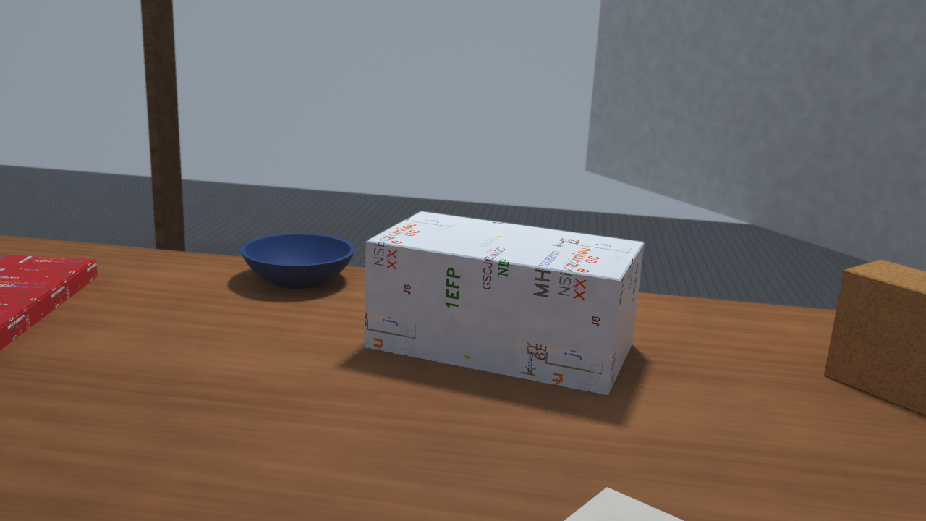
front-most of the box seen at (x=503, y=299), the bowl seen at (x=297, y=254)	The box
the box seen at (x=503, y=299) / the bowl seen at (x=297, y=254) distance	0.22 metres
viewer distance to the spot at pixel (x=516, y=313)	0.44 metres
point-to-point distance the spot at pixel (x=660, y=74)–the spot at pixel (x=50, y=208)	3.48 metres
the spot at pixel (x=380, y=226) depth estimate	4.23 metres
